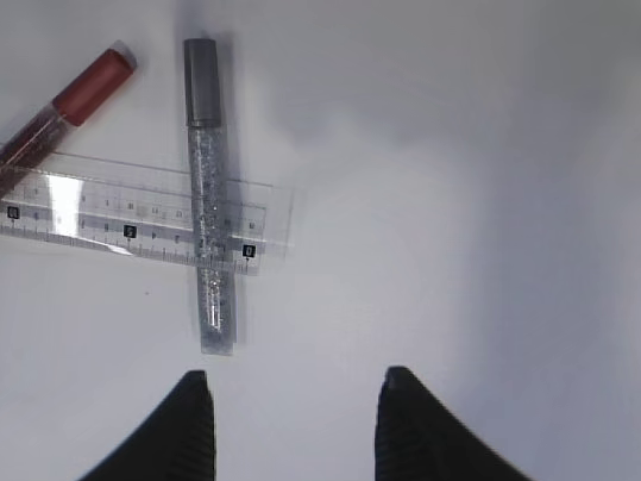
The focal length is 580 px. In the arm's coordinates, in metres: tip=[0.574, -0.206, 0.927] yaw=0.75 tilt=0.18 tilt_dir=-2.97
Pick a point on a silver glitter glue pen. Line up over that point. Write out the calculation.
Silver glitter glue pen: at (201, 58)
Where the gripper would land: (333, 225)
Gap right in the image ≈ -0.052 m
Gap up in the image ≈ 0.065 m
Image right, in the arm's axes = (cos(yaw), sin(yaw)) = (cos(0.75), sin(0.75)) = (0.732, 0.682)
Image up, in the arm's axes = (-sin(yaw), cos(yaw)) = (-0.682, 0.732)
Move = gap right × image right + gap up × image up = -0.052 × (0.732, 0.682) + 0.065 × (-0.682, 0.732) = (-0.082, 0.012) m
New position = tip + move = (0.574, -0.206) + (-0.082, 0.012) = (0.492, -0.194) m
Length of the move = √((-0.082)² + 0.012²) = 0.083 m
Already lined up (within 0.02 m)? 0.083 ≥ 0.02, so no
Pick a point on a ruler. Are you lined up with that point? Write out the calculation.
Ruler: at (124, 208)
Where the gripper would land: (333, 225)
Gap right in the image ≈ -0.085 m
Gap up in the image ≈ 0.007 m
Image right, in the arm's axes = (cos(yaw), sin(yaw)) = (cos(0.75), sin(0.75)) = (0.732, 0.682)
Image up, in the arm's axes = (-sin(yaw), cos(yaw)) = (-0.682, 0.732)
Move = gap right × image right + gap up × image up = -0.085 × (0.732, 0.682) + 0.007 × (-0.682, 0.732) = (-0.067, -0.053) m
New position = tip + move = (0.574, -0.206) + (-0.067, -0.053) = (0.507, -0.259) m
Length of the move = √((-0.067)² + (-0.053)²) = 0.085 m
Lined up (within 0.02 m)? 0.085 ≥ 0.02, so no
